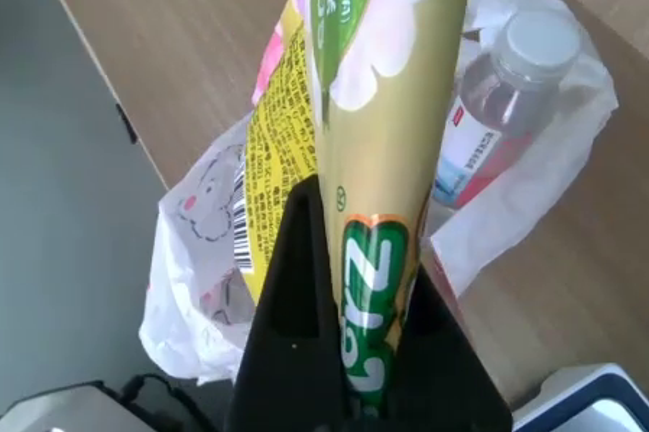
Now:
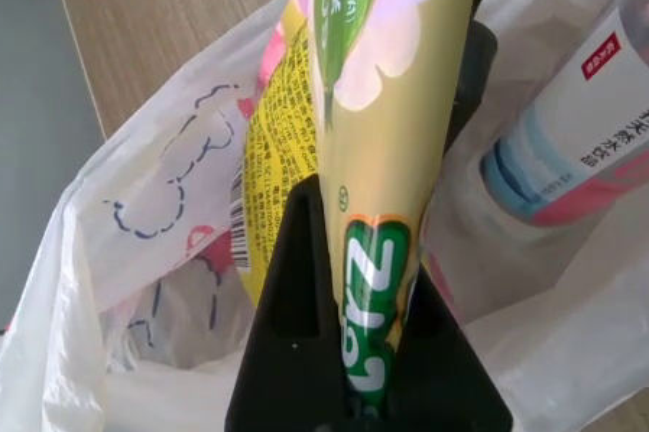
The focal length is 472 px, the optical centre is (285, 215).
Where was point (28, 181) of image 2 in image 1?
[42, 258]
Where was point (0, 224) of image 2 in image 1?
[22, 301]
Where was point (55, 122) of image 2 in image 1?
[60, 202]
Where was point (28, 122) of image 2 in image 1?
[35, 206]
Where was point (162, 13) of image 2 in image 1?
[197, 114]
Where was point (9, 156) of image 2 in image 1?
[22, 239]
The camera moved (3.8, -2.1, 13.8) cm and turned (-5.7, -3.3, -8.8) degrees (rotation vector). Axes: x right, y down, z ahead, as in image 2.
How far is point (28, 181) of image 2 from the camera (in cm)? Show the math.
In image 1: (42, 258)
Lens distortion: small
Corrected for the turn = (42, 258) rotated by (5.7, 3.3, 8.8) degrees = (75, 176)
Parallax in x = 75 - 28 = 47 px
Pixels from centre = 75 - 285 = -210 px
Depth = (focal length · move right - pixels from centre · move ahead) / parallax = (472 · 3.8 - (-210) · 13.8) / 47 = (1793.6 - (-2898)) / 47 = 4691.6 / 47 = 99.8 cm
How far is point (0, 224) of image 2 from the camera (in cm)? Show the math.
In image 1: (22, 301)
Lens distortion: small
Corrected for the turn = (22, 301) rotated by (5.7, 3.3, 8.8) degrees = (53, 214)
Parallax in x = 53 - 0 = 53 px
Pixels from centre = 53 - 285 = -232 px
Depth = (focal length · move right - pixels from centre · move ahead) / parallax = (472 · 3.8 - (-232) · 13.8) / 53 = (1793.6 - (-3201.6)) / 53 = 4995.2 / 53 = 94.2 cm
